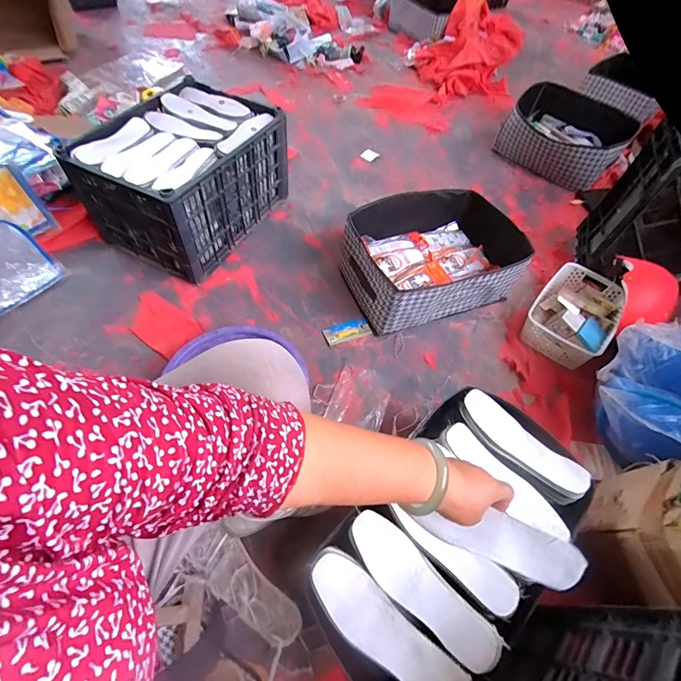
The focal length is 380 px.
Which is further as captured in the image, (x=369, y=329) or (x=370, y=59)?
(x=370, y=59)

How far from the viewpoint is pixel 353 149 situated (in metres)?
1.522

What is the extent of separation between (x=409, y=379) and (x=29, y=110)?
6.080 feet

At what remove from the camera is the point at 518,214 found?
135.7cm

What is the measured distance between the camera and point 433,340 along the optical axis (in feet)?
3.308

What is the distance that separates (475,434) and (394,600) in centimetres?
30.3

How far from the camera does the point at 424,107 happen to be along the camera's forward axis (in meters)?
1.733

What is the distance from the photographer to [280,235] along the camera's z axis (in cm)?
120.1

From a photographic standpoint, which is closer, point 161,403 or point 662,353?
point 161,403

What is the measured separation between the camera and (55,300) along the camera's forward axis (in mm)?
1052

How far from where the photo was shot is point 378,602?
512mm

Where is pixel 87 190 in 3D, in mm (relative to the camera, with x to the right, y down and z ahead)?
(-660, -390, 990)

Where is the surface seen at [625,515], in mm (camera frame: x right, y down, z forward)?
(472, 289, 629)

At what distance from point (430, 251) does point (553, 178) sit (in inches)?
31.19

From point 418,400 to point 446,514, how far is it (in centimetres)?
51.5

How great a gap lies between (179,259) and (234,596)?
803 mm

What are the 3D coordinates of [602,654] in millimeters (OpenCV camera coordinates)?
(321, 385, 466)

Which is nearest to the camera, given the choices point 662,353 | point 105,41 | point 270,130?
point 662,353

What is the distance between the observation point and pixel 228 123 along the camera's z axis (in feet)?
3.617

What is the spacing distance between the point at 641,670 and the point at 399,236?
3.258 feet

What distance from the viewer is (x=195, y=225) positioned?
0.955m

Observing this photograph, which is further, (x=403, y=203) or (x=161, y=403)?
(x=403, y=203)

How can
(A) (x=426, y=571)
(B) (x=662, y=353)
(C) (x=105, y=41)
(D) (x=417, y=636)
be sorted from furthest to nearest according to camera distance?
1. (C) (x=105, y=41)
2. (B) (x=662, y=353)
3. (A) (x=426, y=571)
4. (D) (x=417, y=636)
